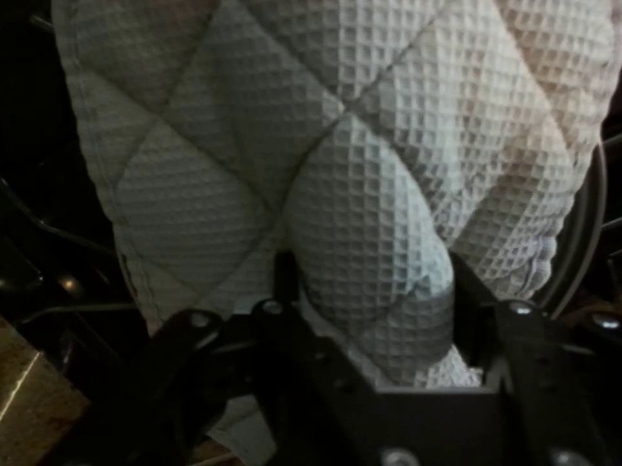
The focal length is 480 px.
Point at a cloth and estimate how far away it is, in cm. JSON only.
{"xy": [361, 133], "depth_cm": 12.5}
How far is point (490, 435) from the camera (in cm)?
8.5
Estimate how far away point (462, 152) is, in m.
0.140
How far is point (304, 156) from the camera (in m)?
0.131
